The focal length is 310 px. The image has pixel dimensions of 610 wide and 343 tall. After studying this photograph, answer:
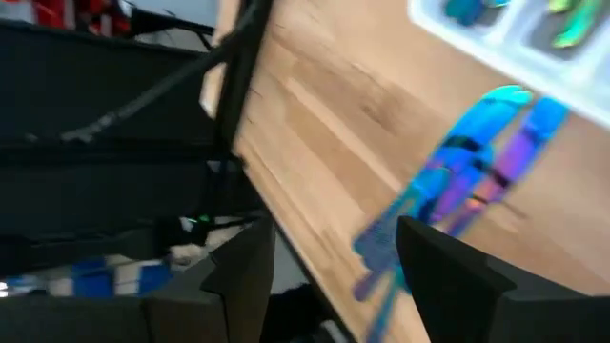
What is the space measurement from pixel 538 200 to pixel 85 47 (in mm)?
1540

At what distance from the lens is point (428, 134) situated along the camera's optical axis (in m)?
0.282

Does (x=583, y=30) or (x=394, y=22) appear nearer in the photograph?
(x=583, y=30)

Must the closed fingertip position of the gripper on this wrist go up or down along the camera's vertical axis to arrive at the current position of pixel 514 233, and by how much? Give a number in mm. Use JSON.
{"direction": "down", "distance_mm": 27}

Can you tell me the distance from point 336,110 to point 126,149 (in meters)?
0.342

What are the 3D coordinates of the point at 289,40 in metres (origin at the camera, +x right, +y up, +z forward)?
(-0.024, 0.190, 0.437)

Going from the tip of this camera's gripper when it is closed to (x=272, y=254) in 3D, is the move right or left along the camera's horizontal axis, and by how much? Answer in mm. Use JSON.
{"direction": "left", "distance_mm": 21}

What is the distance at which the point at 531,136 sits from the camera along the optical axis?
0.720ft

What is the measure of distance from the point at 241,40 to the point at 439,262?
1.548ft

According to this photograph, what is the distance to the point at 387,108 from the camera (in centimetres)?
31.5

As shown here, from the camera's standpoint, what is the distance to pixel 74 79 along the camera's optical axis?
1.132 m

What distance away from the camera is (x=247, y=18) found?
45.9cm

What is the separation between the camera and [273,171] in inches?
19.53

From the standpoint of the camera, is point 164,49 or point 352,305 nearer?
point 352,305

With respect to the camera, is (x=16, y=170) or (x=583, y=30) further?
(x=16, y=170)

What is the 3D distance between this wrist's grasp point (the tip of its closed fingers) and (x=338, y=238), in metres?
0.286

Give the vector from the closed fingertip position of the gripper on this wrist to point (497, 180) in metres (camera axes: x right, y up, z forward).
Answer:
(0.139, 0.013, 0.130)

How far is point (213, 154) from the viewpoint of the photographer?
1.913 feet

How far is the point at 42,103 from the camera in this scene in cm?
104.1

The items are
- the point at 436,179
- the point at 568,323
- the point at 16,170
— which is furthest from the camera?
the point at 16,170

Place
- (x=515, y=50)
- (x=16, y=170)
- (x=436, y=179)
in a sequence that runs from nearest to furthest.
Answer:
(x=515, y=50) < (x=436, y=179) < (x=16, y=170)

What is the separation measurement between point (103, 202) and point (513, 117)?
26.14 inches

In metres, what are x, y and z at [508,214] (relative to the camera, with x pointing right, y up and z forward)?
(0.156, -0.031, 0.235)

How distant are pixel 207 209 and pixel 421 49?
0.563m

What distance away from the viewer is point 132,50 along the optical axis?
52.88 inches

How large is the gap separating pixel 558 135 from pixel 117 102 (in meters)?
1.349

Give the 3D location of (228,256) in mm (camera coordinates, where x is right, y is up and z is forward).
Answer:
(-19, -20, 74)
